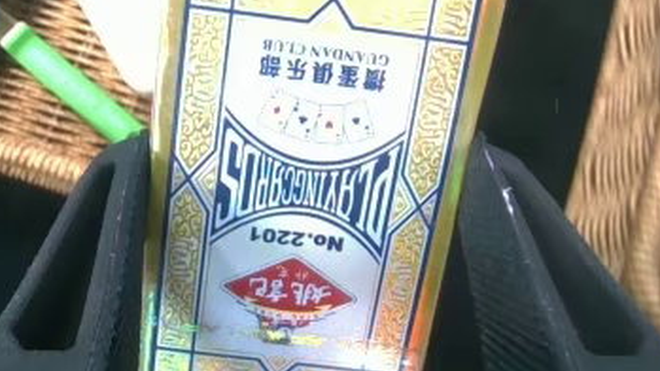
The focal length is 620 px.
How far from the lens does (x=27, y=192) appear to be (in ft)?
0.849

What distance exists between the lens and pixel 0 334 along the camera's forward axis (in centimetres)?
8.3

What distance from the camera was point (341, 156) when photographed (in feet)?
0.407

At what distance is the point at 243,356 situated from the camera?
13.5cm

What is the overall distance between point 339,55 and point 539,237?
0.050 meters

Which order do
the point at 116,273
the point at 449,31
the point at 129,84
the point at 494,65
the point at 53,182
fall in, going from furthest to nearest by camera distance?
the point at 494,65
the point at 129,84
the point at 53,182
the point at 449,31
the point at 116,273

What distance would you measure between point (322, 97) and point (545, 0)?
0.681ft

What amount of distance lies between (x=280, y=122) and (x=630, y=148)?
0.536 feet

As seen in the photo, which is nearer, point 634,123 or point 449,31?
point 449,31

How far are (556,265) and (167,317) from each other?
7.8cm

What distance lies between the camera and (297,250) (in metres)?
0.129

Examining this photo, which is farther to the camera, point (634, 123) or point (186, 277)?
point (634, 123)

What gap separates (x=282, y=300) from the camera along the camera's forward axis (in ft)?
0.434

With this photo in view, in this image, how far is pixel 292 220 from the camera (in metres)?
0.127

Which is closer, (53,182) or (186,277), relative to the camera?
(186,277)

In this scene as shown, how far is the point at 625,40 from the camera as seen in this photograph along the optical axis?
0.831 ft

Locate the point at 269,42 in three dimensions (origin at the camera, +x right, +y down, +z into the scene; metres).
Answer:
(-0.012, -0.027, 0.117)

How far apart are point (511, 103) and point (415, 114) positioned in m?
0.167

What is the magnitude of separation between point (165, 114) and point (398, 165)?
0.048 m

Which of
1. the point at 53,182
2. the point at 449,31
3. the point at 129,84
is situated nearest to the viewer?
the point at 449,31

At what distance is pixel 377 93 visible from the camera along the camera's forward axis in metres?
0.122

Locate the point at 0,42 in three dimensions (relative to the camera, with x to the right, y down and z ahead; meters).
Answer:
(-0.138, -0.060, 0.242)

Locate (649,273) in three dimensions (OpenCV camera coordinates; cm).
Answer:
(9.8, 2.7, 20.2)
